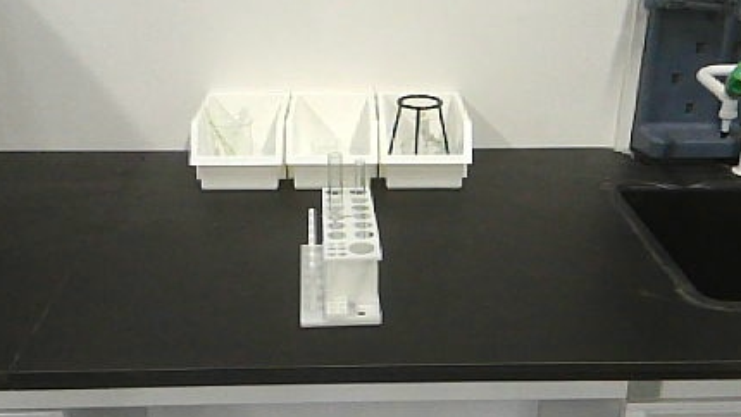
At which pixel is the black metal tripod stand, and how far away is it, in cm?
(410, 102), 157.3 cm
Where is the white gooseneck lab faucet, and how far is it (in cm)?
(736, 78), 124.8 cm
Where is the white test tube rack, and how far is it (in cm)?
(340, 276), 105.3 cm
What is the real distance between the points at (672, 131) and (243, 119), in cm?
79.5
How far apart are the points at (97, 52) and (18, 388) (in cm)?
77.9
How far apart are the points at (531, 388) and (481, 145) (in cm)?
71.4
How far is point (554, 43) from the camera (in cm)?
154.9
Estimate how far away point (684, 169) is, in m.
1.53
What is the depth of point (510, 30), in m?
1.53
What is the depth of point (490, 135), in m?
1.61
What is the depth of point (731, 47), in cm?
154.2
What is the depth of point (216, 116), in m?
1.57
